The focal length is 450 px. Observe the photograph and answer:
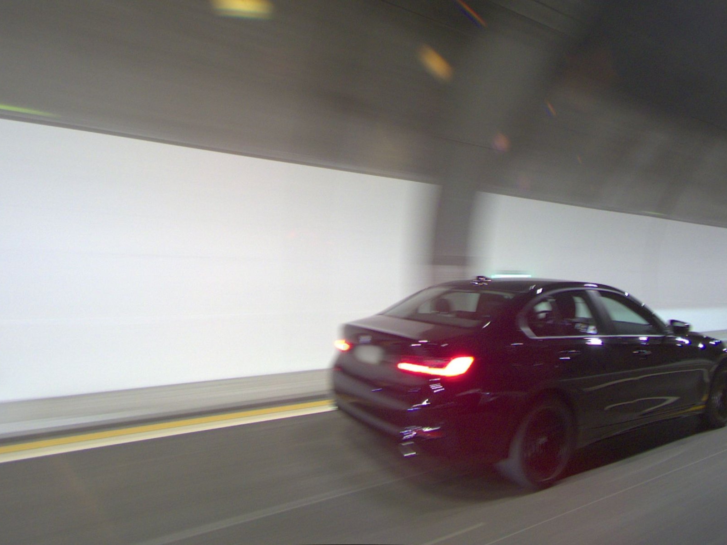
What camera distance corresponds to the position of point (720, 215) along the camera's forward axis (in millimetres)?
13536

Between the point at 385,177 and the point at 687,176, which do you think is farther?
the point at 687,176

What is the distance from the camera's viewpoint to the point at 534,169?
356 inches

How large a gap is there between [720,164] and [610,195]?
4070 mm

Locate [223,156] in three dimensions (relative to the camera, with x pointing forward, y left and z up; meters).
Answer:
(6.06, 1.90, 1.52)

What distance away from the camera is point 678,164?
11288 mm

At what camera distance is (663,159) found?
10.9 meters

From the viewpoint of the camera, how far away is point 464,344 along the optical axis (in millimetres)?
3134

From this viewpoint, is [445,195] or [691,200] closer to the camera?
[445,195]

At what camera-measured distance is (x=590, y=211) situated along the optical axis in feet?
34.4

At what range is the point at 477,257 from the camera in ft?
29.3

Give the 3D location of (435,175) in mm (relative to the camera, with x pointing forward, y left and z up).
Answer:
(7967, -1278, 1659)

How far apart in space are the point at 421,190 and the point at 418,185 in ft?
0.44

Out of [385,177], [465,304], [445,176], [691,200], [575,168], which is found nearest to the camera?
[465,304]

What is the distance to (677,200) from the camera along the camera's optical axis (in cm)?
1206

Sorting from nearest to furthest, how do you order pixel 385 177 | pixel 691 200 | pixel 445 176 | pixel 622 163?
pixel 385 177, pixel 445 176, pixel 622 163, pixel 691 200

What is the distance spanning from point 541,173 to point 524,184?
500 mm

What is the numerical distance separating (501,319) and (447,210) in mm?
5335

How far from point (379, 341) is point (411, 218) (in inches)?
210

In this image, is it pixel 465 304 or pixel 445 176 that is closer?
pixel 465 304

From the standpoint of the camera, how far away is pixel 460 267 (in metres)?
8.72

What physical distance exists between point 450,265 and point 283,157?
379cm

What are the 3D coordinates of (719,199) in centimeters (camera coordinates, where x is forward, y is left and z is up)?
(1305, -1024, 202)
